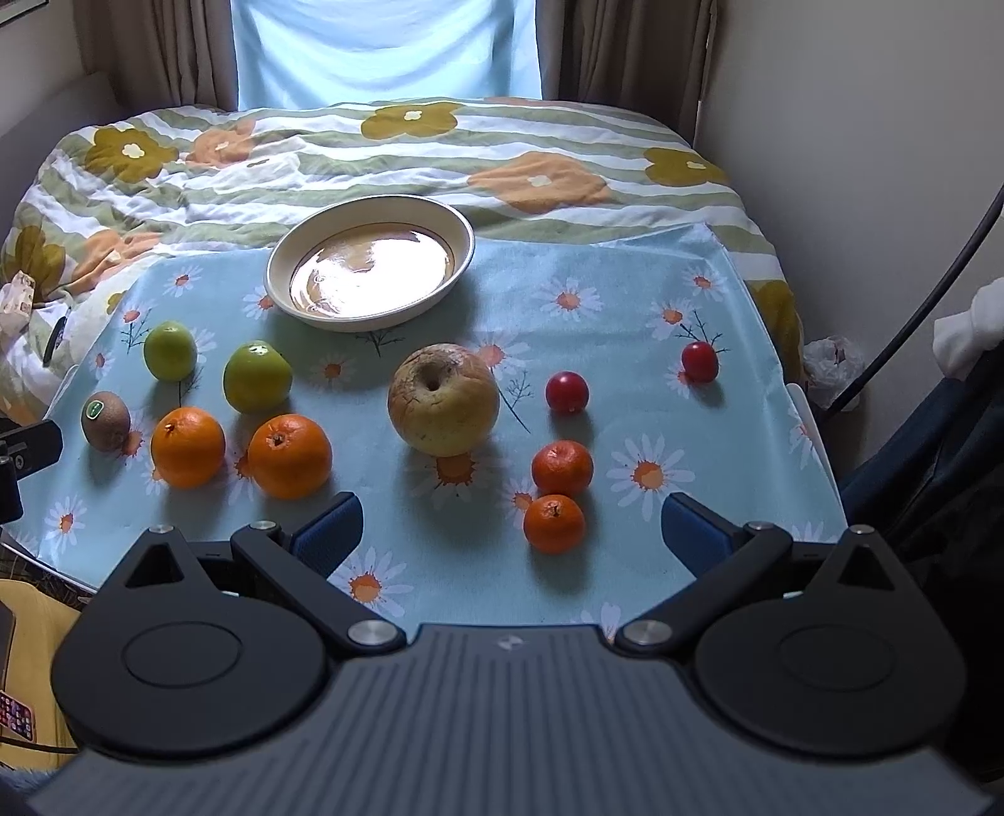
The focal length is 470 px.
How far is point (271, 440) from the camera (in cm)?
27.0
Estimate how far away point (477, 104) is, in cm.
115.2
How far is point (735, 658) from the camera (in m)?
0.048
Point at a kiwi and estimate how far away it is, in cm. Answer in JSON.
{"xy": [105, 419], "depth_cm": 28.2}
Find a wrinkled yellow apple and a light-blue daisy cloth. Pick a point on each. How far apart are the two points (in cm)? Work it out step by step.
Wrinkled yellow apple: pixel (443, 399), depth ≈ 27.8 cm
Light-blue daisy cloth: pixel (597, 352), depth ≈ 38.5 cm
Offset in the image plane ≈ 11.8 cm
Depth offset = 38.5 − 27.8 = 10.7 cm
Total distance = √(offset in the image plane² + depth offset²) = √(11.8² + 10.7²) = 15.9 cm
